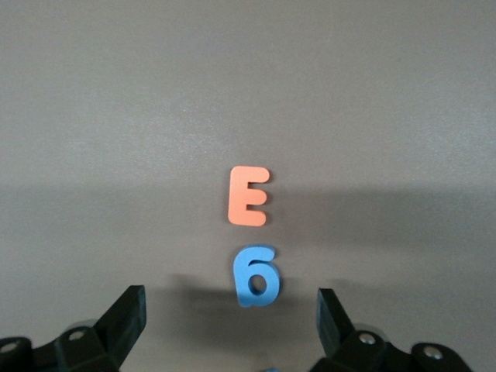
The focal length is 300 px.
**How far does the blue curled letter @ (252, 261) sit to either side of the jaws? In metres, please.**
Right 0.011 m.

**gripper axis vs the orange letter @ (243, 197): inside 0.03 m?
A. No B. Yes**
A

